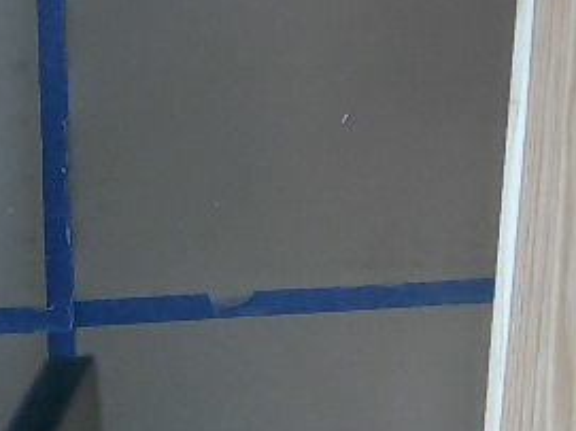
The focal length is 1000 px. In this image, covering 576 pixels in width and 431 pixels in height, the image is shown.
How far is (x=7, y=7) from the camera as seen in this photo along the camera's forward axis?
1.133 feet

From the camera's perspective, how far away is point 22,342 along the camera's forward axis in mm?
367

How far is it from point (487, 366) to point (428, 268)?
48mm

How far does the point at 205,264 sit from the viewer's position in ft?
1.221

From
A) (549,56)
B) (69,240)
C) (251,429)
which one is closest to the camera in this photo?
(549,56)

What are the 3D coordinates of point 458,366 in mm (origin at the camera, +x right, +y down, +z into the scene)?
(67, 59, 394)

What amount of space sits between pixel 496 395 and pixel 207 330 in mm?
115

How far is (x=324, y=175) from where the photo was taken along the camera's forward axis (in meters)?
0.373

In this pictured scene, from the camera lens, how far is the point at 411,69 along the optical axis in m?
0.370

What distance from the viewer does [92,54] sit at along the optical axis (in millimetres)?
353

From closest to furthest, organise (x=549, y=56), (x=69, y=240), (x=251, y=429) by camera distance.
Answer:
(x=549, y=56) → (x=69, y=240) → (x=251, y=429)

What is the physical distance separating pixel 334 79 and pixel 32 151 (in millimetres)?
112

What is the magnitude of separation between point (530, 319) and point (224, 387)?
11.7cm

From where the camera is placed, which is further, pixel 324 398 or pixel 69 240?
pixel 324 398

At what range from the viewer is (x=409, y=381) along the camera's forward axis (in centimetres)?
39.2

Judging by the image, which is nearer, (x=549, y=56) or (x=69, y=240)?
(x=549, y=56)

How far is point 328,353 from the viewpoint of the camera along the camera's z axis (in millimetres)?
385

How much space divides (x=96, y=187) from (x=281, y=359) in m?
0.095

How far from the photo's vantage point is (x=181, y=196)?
14.43 inches

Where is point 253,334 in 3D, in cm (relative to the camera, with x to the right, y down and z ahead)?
(-1.3, 4.5, 38.0)

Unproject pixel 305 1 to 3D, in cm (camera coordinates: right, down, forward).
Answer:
(0.6, -7.9, 36.0)

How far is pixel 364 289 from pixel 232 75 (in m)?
0.096
